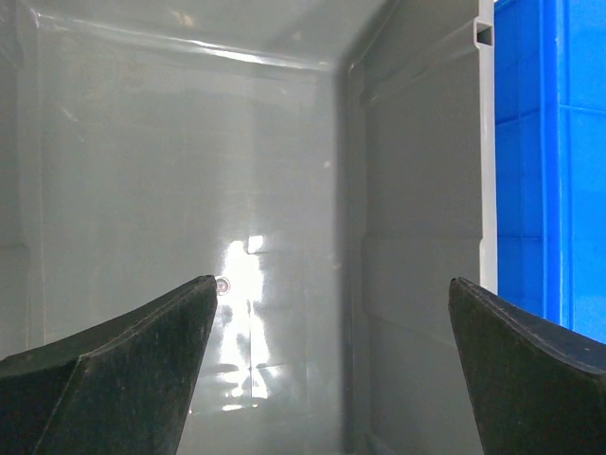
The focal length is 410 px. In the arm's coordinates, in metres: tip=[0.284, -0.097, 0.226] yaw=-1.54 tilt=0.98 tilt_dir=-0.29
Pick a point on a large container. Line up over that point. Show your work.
Large container: pixel (243, 141)
Spot straight below the gripper: (227, 262)
Gap right in the picture ≈ 0.012 m
Gap up in the picture ≈ 0.104 m
Picture right, in the arm's axes = (cos(yaw), sin(yaw)) = (cos(-1.54), sin(-1.54)) = (0.031, -1.000)
Picture up, in the arm's axes = (-sin(yaw), cos(yaw)) = (1.000, 0.031)
Move = gap right × picture right + gap up × picture up = 0.012 × (0.031, -1.000) + 0.104 × (1.000, 0.031) = (0.104, -0.009) m
Goal = tip + move = (0.284, -0.097) + (0.104, -0.009) = (0.388, -0.106) m
Distance to move = √(0.104² + (-0.009)²) = 0.104 m
Already lined up (within 0.02 m)? 0.104 ≥ 0.02, so no
